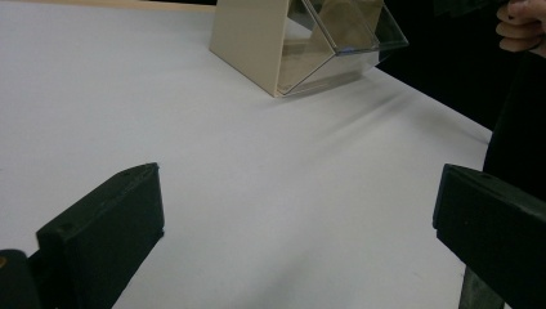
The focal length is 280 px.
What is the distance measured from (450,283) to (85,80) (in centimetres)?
35.2

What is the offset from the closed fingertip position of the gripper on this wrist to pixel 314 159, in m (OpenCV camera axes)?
(0.031, -0.003, 0.162)

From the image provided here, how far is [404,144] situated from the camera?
1.184 feet

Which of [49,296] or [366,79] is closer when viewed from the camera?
[49,296]

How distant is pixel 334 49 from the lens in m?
0.284

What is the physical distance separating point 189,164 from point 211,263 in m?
0.084

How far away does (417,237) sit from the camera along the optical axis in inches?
9.34

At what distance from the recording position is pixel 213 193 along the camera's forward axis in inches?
8.05

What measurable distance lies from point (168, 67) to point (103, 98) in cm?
9.5

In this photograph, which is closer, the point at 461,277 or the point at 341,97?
the point at 461,277

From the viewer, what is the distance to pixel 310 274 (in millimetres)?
180

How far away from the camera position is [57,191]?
0.169m

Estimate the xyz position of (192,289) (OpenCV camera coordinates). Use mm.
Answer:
(-44, 73, 151)

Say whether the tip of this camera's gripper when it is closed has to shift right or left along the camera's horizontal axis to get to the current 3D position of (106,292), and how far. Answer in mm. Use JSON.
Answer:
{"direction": "left", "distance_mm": 48}

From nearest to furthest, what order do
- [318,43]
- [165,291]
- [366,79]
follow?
1. [165,291]
2. [318,43]
3. [366,79]

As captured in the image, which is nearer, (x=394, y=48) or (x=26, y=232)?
(x=26, y=232)

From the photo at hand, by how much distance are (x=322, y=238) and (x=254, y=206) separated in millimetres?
55

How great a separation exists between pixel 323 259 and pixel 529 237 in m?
0.141

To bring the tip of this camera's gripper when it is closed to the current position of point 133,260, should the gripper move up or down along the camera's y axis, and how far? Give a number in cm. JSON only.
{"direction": "down", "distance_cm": 2.1}

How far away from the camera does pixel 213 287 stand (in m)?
0.155

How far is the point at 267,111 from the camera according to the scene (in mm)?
315

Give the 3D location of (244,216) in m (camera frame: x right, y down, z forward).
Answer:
(-0.021, 0.044, 0.197)

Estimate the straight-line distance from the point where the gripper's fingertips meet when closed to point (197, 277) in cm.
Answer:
9.1

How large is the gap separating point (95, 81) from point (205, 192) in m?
0.162

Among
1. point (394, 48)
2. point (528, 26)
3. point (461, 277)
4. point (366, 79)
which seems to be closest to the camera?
point (461, 277)

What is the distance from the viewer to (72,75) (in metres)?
0.256

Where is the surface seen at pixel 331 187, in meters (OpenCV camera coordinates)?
(0.052, 0.029, 0.251)
